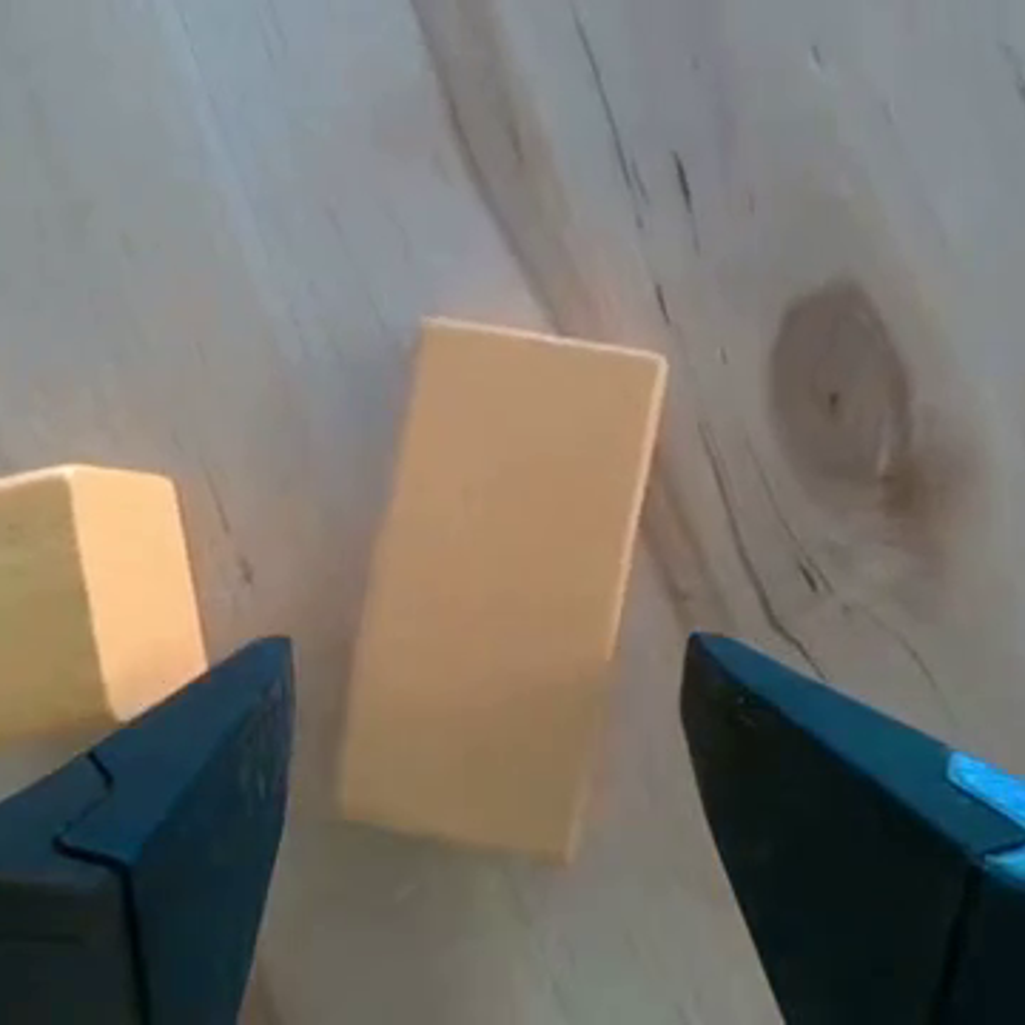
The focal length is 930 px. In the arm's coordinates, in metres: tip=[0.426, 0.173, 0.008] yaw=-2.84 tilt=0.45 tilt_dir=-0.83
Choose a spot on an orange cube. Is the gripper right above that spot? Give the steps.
Orange cube: at (18, 605)
Going straight down, the gripper lands at: (500, 673)
Error right in the image ≈ -0.052 m
Error up in the image ≈ 0.008 m
Image right, in the arm's axes = (cos(yaw), sin(yaw)) = (cos(-2.84), sin(-2.84)) = (-0.955, -0.297)
Image up, in the arm's axes = (-sin(yaw), cos(yaw)) = (0.297, -0.955)
Move = error right × image right + error up × image up = -0.052 × (-0.955, -0.297) + 0.008 × (0.297, -0.955) = (0.052, 0.008) m
Target = tip + move = (0.426, 0.173) + (0.052, 0.008) = (0.478, 0.181) m
Length of the move = √(0.052² + 0.008²) = 0.053 m
Lined up (within 0.02 m)? 0.053 ≥ 0.02, so no
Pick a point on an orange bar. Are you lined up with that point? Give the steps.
Orange bar: at (499, 582)
Going straight down, the gripper lands at: (500, 673)
Error right in the image ≈ 0.001 m
Error up in the image ≈ 0.010 m
Image right, in the arm's axes = (cos(yaw), sin(yaw)) = (cos(-2.84), sin(-2.84)) = (-0.955, -0.297)
Image up, in the arm's axes = (-sin(yaw), cos(yaw)) = (0.297, -0.955)
Move = error right × image right + error up × image up = 0.001 × (-0.955, -0.297) + 0.010 × (0.297, -0.955) = (0.002, -0.010) m
Target = tip + move = (0.426, 0.173) + (0.002, -0.010) = (0.428, 0.163) m
Length of the move = √(0.002² + (-0.010)²) = 0.010 m
Lined up (within 0.02 m)? 0.010 < 0.02, so yes
